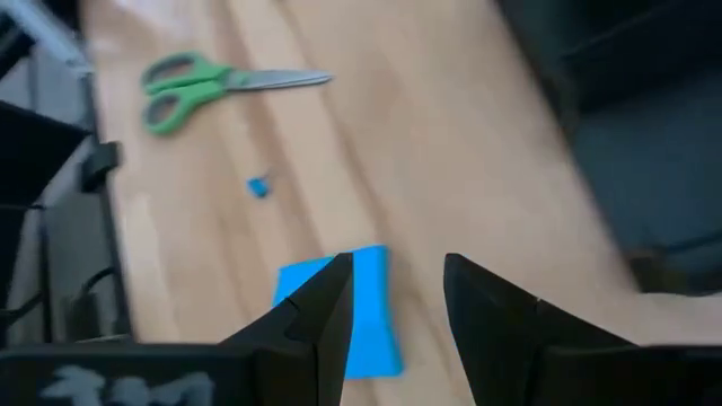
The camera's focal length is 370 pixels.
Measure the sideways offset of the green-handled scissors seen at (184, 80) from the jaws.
Left by 6.4 inches.
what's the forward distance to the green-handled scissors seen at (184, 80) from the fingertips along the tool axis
9.1 inches.
